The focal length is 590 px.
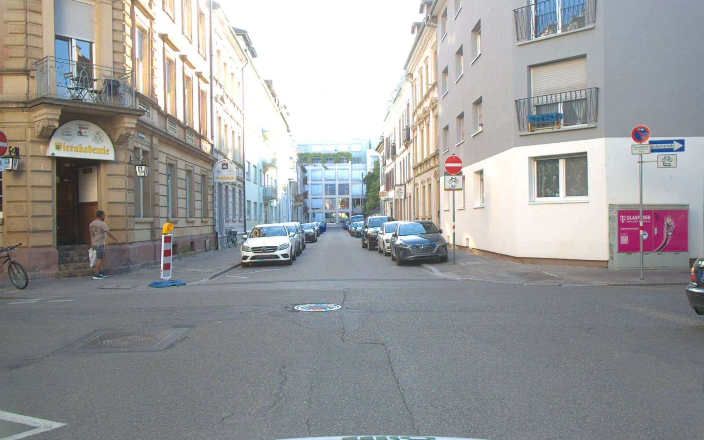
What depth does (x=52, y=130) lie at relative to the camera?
1540 cm

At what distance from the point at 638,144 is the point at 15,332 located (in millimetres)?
13399

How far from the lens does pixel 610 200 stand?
1613cm

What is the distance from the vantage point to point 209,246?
94.0ft

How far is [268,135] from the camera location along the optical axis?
175 feet

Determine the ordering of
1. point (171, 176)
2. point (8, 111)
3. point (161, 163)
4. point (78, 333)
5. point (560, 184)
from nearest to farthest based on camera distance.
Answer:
point (78, 333), point (8, 111), point (560, 184), point (161, 163), point (171, 176)

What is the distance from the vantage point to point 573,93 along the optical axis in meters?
17.0

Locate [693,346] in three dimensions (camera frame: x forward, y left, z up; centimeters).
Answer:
(712, -404, -149)

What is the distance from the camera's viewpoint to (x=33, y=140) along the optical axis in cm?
1567

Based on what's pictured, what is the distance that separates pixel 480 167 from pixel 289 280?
10.2 m

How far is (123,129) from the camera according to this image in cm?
1684

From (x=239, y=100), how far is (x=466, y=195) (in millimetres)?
21238

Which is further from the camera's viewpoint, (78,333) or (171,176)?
(171,176)

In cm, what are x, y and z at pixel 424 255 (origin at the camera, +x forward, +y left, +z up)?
(2004, -226, -124)

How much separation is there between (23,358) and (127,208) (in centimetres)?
1127

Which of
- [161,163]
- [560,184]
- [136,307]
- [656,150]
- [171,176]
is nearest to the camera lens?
[136,307]

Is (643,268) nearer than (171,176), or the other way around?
(643,268)

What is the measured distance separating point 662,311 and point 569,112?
862 cm

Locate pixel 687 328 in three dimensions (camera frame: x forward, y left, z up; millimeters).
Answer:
(8107, -4516, -1458)

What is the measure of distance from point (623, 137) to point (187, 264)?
575 inches

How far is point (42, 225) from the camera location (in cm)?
1578

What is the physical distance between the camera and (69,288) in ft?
47.5

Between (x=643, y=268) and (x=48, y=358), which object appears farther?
(x=643, y=268)
